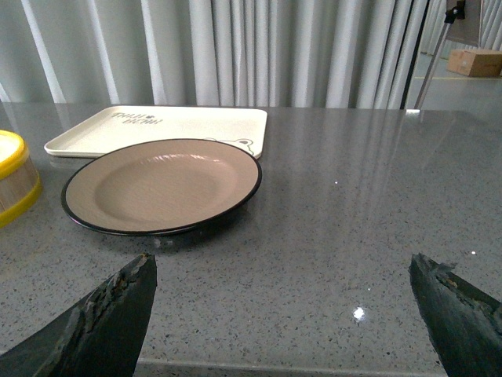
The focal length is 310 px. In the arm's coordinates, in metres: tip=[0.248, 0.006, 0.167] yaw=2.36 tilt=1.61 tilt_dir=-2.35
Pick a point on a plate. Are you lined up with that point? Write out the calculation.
Plate: pixel (162, 186)
Going straight down, the gripper lands: below the image
Gap right in the image ≈ -0.125 m
Gap up in the image ≈ 0.276 m
Image right, in the arm's axes = (cos(yaw), sin(yaw)) = (cos(2.36), sin(2.36)) = (-0.710, 0.704)
Image up, in the arm's axes = (-sin(yaw), cos(yaw)) = (-0.704, -0.710)
Move = gap right × image right + gap up × image up = -0.125 × (-0.710, 0.704) + 0.276 × (-0.704, -0.710) = (-0.106, -0.284) m
New position = tip + move = (0.248, 0.006) + (-0.106, -0.284) = (0.142, -0.278) m
Length of the move = √((-0.106)² + (-0.284)²) = 0.303 m
Lined up (within 0.02 m)? 0.303 ≥ 0.02, so no
